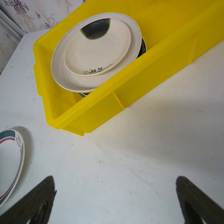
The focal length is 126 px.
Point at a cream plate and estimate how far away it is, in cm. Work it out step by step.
Pixel: (97, 52)
Edge pixels: (66, 66), (129, 29)
Apparent size = √((129 − 66)² + (66 − 29)²) = 73 px
Real size ≈ 14.9 cm
Depth = focal length × real size / apparent size = 126 × 14.9 / 73 = 25.7 cm
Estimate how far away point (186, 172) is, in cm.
19.0
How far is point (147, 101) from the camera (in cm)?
25.5
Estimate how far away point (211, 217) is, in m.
0.056
